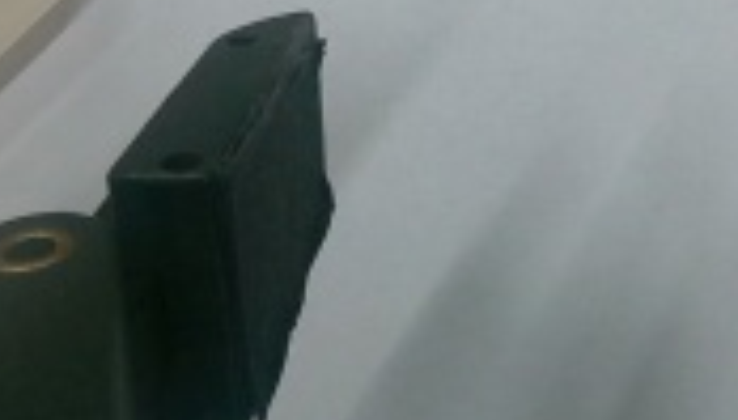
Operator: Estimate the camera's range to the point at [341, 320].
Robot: 12.6 centimetres.
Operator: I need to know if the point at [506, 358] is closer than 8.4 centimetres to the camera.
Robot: No.
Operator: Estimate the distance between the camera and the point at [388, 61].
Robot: 14.4 centimetres.
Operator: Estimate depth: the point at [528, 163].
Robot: 13.3 centimetres.
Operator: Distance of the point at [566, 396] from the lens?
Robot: 11.7 centimetres.
